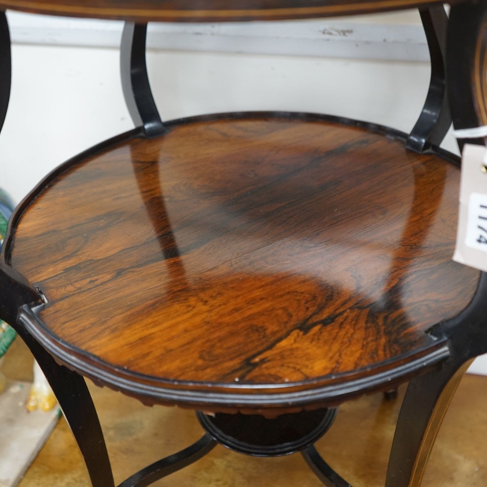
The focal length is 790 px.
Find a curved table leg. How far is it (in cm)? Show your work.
Location: (138, 80)
Edges: (127, 22), (147, 136)
Size in the image = √((147 − 127)² + (136 − 22)²) = 116 px
Real size ≈ 16.4 cm
Distance = focal length × real size ÷ size in the image = 790 × 16.4 ÷ 116 = 111.7 cm
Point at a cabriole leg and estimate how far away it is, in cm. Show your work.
Location: (437, 84)
Edges: (424, 151), (438, 5)
Size in the image = √((438 − 424)² + (151 − 5)²) = 147 px
Real size ≈ 19.2 cm
Distance = focal length × real size ÷ size in the image = 790 × 19.2 ÷ 147 = 103.2 cm
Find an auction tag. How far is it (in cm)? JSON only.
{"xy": [486, 208], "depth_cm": 66.2}
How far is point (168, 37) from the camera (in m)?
1.224
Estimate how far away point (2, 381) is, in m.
1.385
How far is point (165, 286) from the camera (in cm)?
82.9
